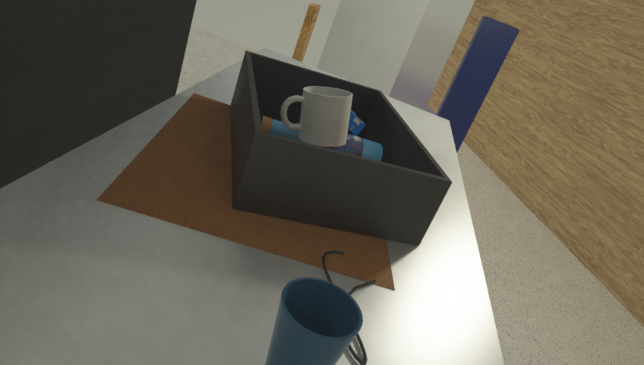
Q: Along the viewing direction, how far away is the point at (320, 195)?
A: 70.8 cm
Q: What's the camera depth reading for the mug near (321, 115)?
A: 79.3 cm
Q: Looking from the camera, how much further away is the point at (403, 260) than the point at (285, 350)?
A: 31.1 cm
